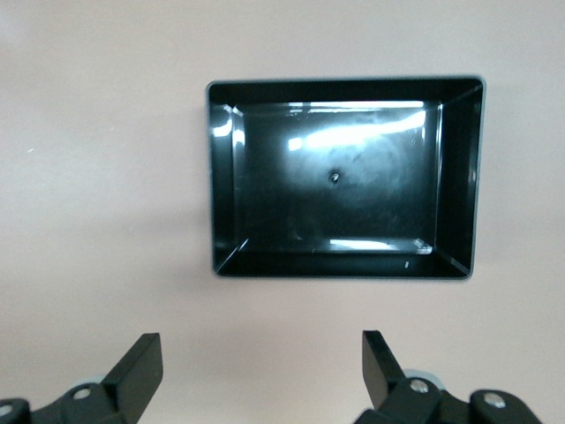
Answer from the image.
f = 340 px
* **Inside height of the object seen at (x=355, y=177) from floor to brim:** 8.1 centimeters
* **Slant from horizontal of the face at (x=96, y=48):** 0°
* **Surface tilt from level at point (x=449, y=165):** 83°
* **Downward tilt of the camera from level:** 81°
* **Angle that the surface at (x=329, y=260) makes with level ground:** 85°
